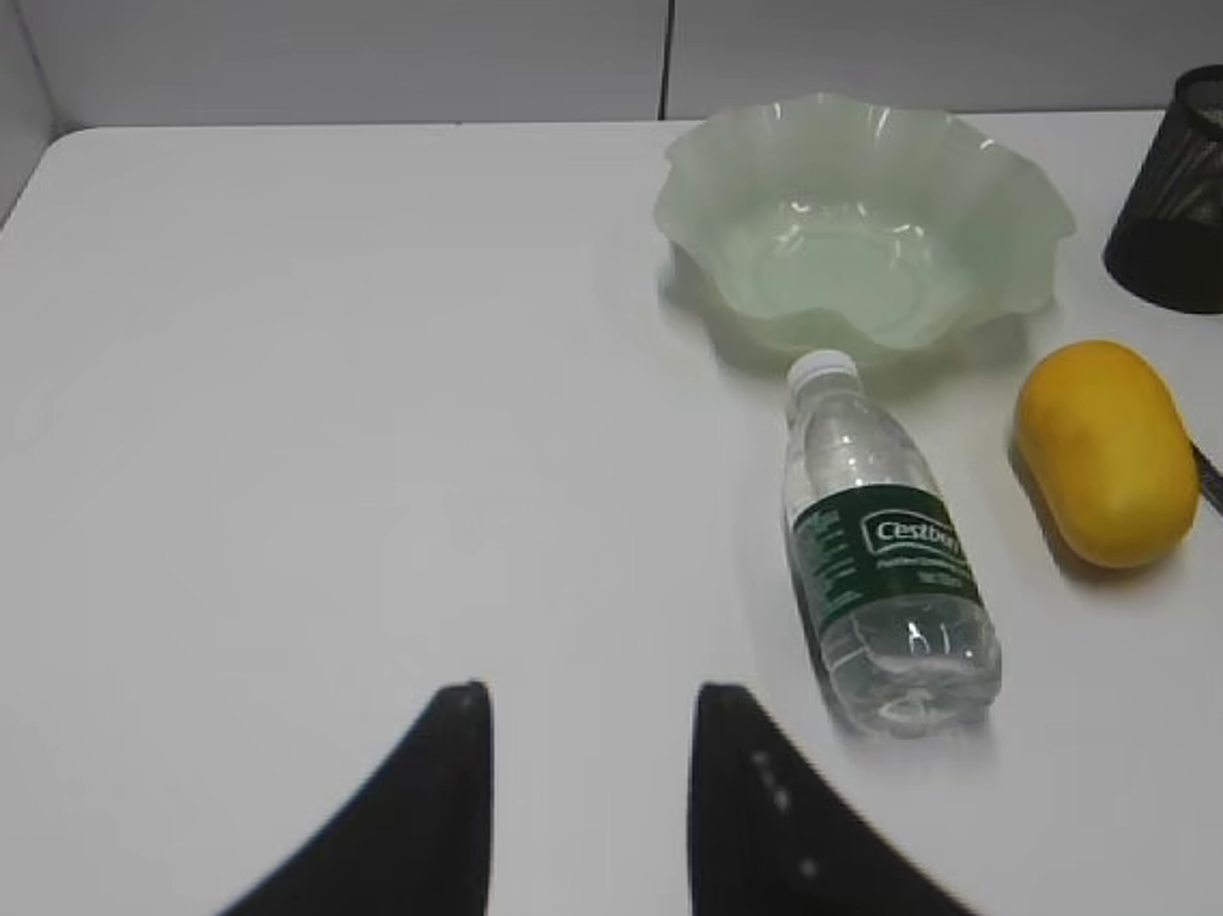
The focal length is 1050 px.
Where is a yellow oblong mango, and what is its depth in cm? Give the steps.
Position in the image: (1103, 452)
Edges: (1058, 350), (1160, 554)
Apparent size = sqrt((1160 - 1058)^2 + (554 - 350)^2) = 228 px
Actual size: about 10.0 cm
Depth = focal length * actual size / apparent size = 1050 * 10.0 / 228 = 46.1 cm
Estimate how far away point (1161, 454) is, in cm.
42.3
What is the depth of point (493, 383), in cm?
52.4
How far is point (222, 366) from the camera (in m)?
0.531
